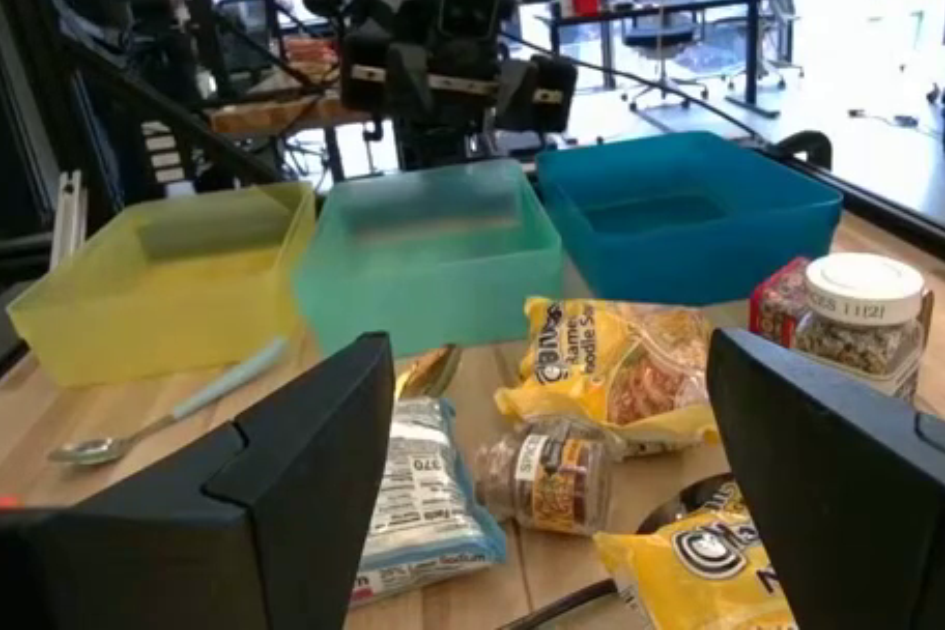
Input: If a waterline drawn on the image rose steadily from its bottom edge, which of the packet at [693, 570] or the small spice jar at [858, 328] would it reach first?
Output: the packet
Input: If a laser pointer held at the spoon at [94, 452] put its dot on the packet at [693, 570], in which direction across the image was it shining, right or left?
Output: right
Input: Which way should the camera turn, right or left, for the packet at [693, 570] to leave the frame before whatever is at the centre of the current view does?
Output: left
Input: With a depth crop keeping only points closer than some threshold, which of the packet at [693, 570] or the spoon at [94, 452] could be kept while the other is removed?
Output: the packet
Input: If this photo were flipped upside down, would the packet at [693, 570] appear above the small spice jar at [858, 328]?
Output: yes
Input: Drawing a vertical divider line midway between the spoon at [94, 452] and the small spice jar at [858, 328], which side of it is the small spice jar at [858, 328] on, right or left?
Output: right
